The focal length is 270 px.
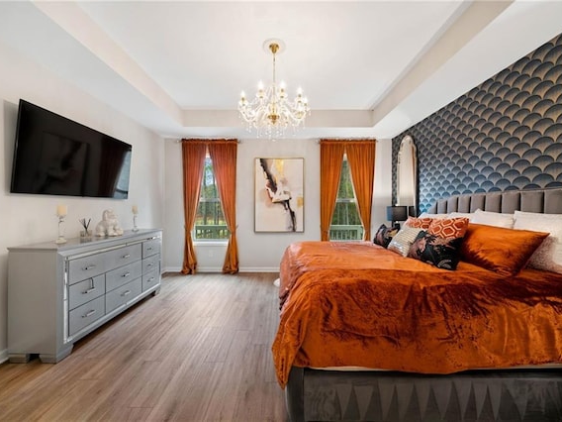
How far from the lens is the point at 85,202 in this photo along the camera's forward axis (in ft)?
10.4

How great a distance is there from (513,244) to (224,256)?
4415 millimetres

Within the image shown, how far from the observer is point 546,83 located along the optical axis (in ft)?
6.84

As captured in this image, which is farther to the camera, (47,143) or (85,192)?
(85,192)

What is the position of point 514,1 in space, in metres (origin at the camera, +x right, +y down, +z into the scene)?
(1.51, -1.35, 1.68)

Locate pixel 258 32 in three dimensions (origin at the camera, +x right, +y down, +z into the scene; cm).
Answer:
(-20, -166, 248)

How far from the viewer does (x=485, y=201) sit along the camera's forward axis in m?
2.66

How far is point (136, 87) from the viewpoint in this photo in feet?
10.0

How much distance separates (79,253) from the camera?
2425mm

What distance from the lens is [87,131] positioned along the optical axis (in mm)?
3017

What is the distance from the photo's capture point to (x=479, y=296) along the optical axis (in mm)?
1422

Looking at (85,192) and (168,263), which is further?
(168,263)

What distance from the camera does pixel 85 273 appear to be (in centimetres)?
249

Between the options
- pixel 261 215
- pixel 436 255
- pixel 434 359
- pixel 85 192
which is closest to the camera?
pixel 434 359

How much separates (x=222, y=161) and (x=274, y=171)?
101cm

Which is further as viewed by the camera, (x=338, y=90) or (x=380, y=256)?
(x=338, y=90)

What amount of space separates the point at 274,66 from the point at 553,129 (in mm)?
2648

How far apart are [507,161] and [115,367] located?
3.86 m

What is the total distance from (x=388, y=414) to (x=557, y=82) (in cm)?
268

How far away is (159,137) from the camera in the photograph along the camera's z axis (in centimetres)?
507

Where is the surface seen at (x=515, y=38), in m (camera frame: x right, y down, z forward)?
(1.83, -1.34, 2.02)

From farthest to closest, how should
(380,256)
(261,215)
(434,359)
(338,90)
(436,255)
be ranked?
(261,215) → (338,90) → (380,256) → (436,255) → (434,359)

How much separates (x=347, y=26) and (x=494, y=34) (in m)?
1.15
